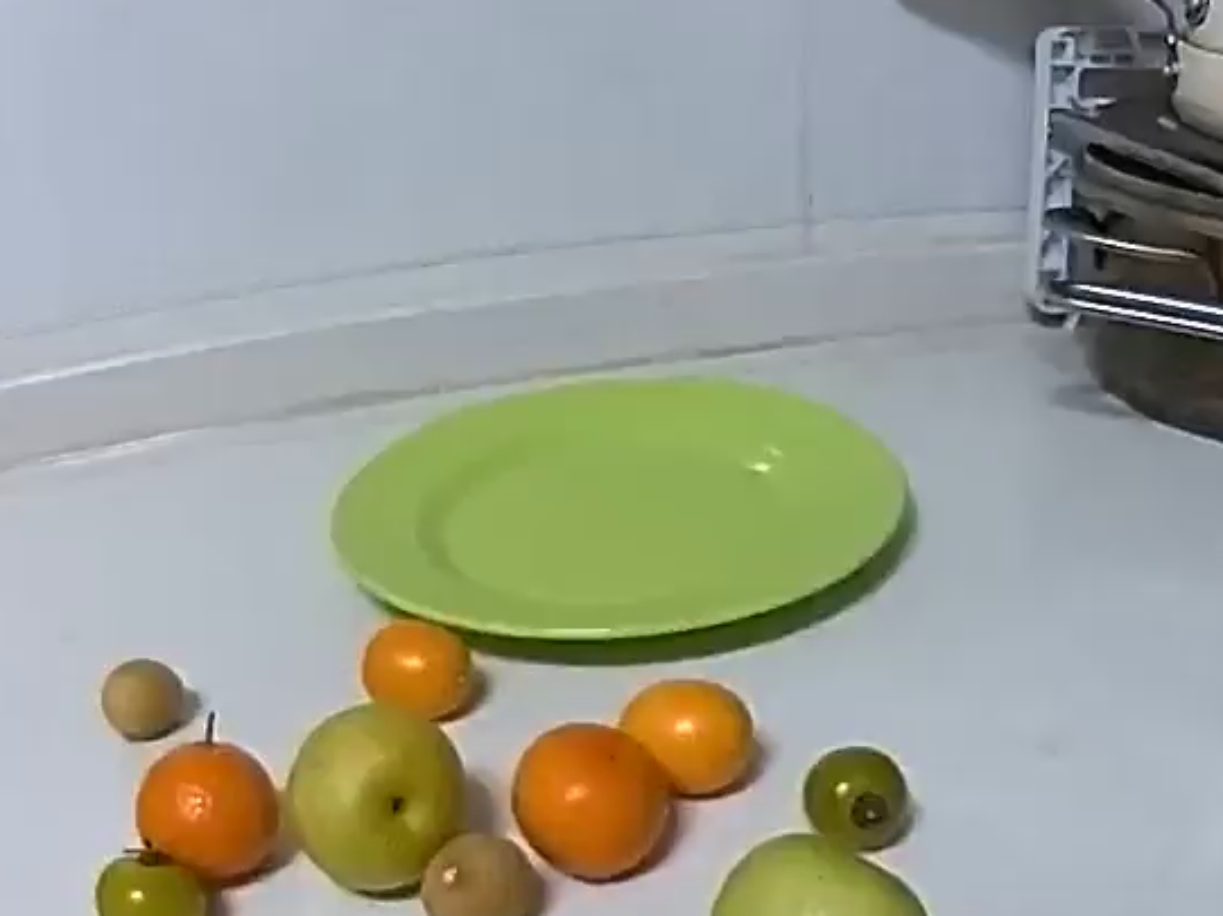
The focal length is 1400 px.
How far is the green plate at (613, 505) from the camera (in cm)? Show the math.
Real size ≈ 22.0 cm
Edge pixels: (332, 523), (908, 497)
Size in pixels = √((908 - 332)² + (523 - 497)²) = 577 px
Distance from the camera = focal length × real size / size in pixels = 1400 × 22.0 / 577 = 53.4 cm
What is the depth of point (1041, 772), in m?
0.408
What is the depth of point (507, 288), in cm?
66.7
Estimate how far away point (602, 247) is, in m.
0.679
